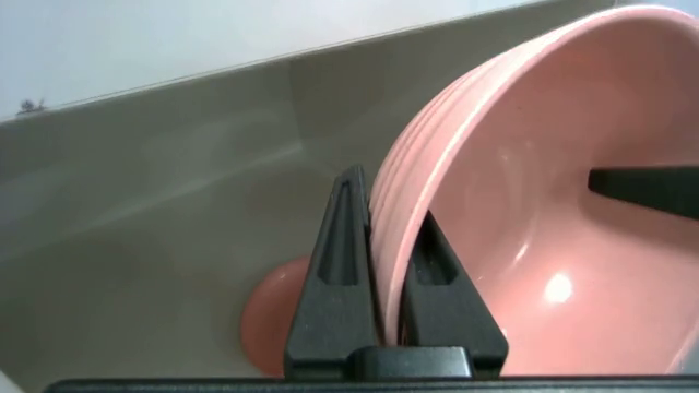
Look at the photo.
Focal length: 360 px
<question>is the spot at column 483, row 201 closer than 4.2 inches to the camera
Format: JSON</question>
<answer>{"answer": false}</answer>
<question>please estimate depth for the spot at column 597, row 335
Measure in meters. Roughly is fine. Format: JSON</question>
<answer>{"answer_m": 0.15}</answer>
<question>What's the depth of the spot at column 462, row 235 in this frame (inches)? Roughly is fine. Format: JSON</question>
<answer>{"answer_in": 6}</answer>
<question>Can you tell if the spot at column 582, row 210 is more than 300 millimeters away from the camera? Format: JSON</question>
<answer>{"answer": false}</answer>
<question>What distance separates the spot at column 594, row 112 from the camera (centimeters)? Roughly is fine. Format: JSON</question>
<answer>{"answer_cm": 15}</answer>
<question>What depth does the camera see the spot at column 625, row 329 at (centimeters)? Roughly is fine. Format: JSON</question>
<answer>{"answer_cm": 15}</answer>
